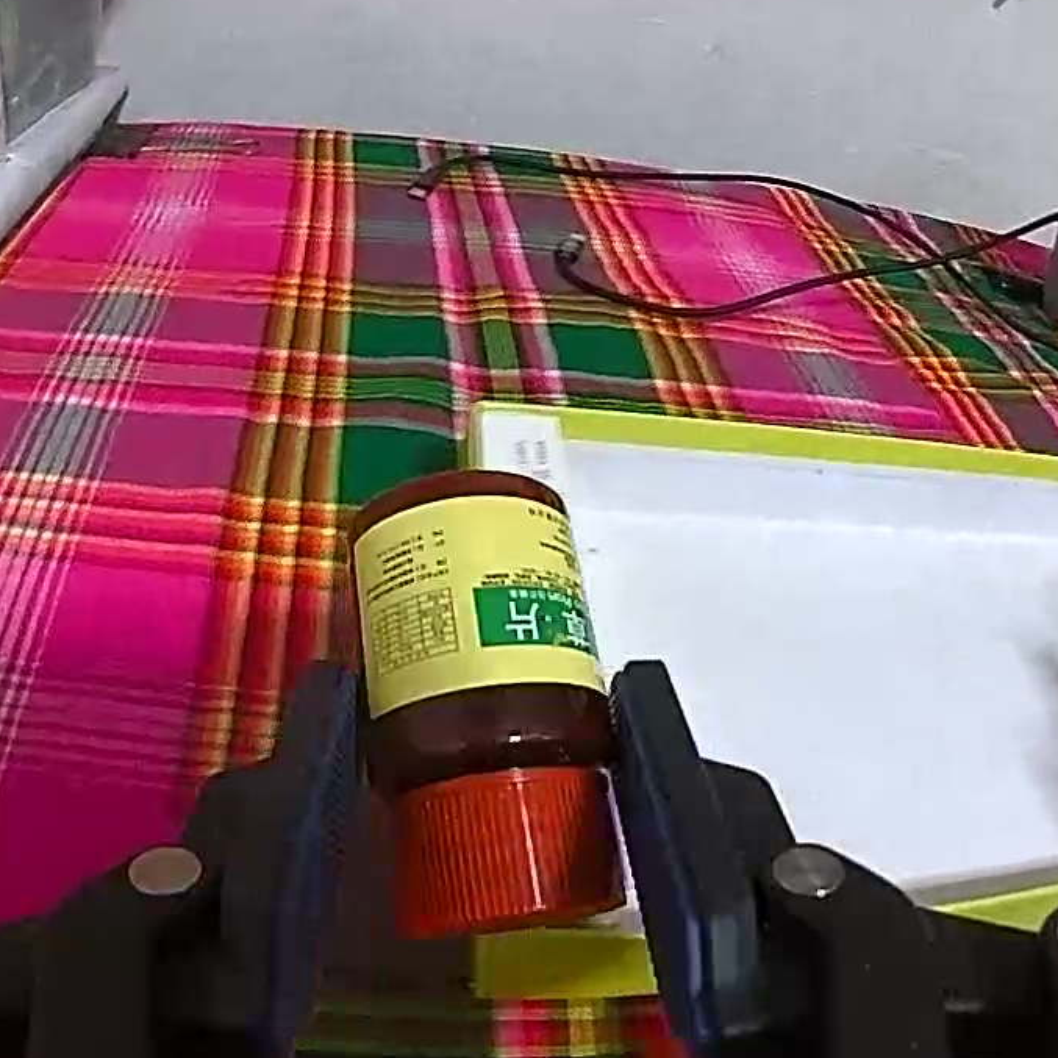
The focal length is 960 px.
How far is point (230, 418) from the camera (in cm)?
29.6
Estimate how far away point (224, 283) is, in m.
0.37
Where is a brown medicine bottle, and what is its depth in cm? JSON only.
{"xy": [491, 739], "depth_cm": 10.4}
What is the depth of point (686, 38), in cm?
64.0
